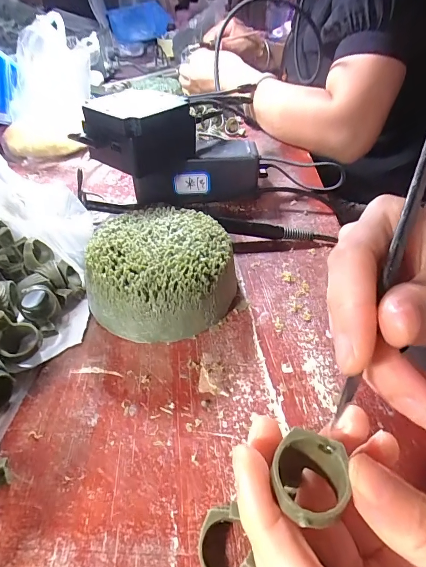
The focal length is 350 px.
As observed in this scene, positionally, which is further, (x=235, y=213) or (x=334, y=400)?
(x=235, y=213)

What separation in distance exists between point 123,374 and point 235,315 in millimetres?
87

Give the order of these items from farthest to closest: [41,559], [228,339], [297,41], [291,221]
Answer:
1. [297,41]
2. [291,221]
3. [228,339]
4. [41,559]

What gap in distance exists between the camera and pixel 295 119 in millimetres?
465

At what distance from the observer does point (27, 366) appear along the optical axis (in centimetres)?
21.8

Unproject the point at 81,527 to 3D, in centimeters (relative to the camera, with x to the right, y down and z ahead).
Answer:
(-5.9, 11.0, 15.6)

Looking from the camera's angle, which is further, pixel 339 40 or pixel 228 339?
pixel 339 40

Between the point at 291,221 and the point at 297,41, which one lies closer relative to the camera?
the point at 291,221

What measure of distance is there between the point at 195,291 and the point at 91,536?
132 millimetres

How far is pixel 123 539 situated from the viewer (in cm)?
15.3

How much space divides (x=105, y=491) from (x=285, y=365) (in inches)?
4.73

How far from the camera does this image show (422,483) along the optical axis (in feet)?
0.46

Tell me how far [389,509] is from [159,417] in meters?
0.12

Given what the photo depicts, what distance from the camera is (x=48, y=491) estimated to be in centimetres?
16.7

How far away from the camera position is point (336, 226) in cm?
33.7

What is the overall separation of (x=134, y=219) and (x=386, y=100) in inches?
14.35

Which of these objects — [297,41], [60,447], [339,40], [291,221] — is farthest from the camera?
[297,41]

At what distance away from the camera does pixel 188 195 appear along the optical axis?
36.7 centimetres

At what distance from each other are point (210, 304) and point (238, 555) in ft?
0.44

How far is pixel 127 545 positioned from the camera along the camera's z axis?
0.496 ft

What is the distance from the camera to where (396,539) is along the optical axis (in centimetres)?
9.9

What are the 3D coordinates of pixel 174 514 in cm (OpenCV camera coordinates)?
(-1.8, 10.6, 15.9)

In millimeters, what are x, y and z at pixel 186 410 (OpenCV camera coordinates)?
(-15, 72, 198)
